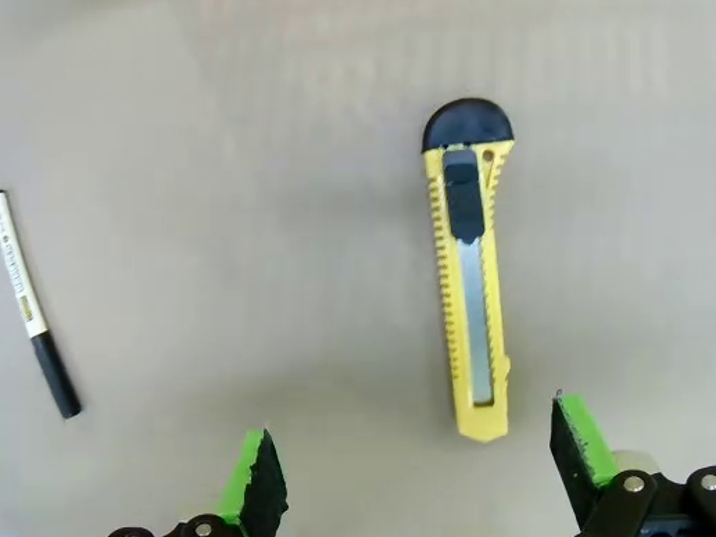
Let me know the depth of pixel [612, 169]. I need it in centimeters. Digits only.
19.3

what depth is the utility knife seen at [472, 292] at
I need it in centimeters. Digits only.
20.3

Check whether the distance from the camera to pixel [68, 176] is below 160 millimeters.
Nope

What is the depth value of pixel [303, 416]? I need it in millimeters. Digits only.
230

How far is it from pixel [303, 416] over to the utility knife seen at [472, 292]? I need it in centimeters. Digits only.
9.8

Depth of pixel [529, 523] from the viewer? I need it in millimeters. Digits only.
223

